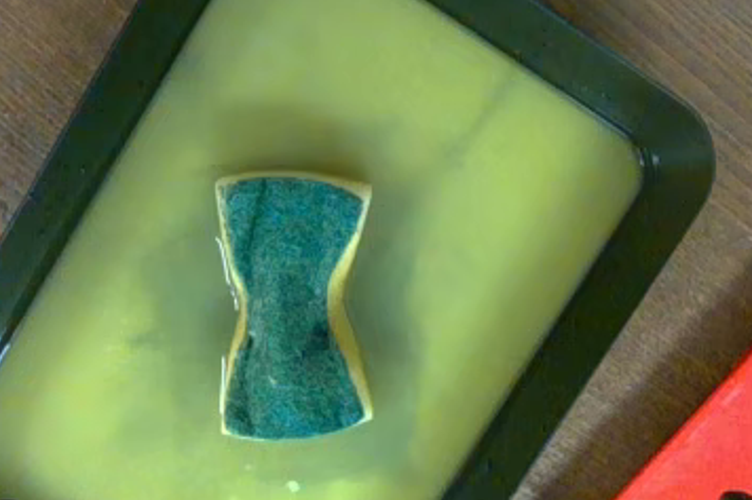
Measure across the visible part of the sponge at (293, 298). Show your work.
True size ~ 9.0 cm
Endpoints: (293, 174), (293, 437)
Size in the image = 437 - 174 = 263 px
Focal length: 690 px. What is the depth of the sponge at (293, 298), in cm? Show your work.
Distance from the camera = focal length * true size / size in the image = 690 * 9.0 / 263 = 23.6 cm
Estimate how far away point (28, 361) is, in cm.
25.4
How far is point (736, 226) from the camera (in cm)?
27.2
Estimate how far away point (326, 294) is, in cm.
23.5
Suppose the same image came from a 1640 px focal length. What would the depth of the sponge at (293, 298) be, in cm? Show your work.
Distance from the camera = focal length * true size / size in the image = 1640 * 9.0 / 263 = 56.1 cm
